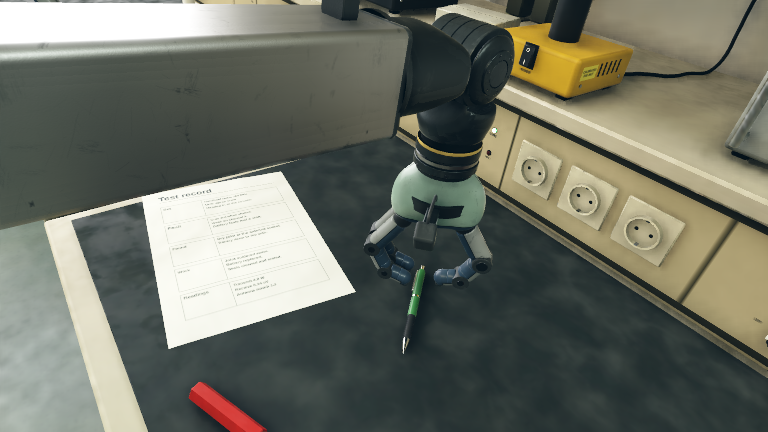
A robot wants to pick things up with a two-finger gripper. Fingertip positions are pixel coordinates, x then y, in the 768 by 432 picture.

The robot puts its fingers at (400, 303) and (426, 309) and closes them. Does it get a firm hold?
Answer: Yes

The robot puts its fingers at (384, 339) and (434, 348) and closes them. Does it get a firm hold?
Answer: No

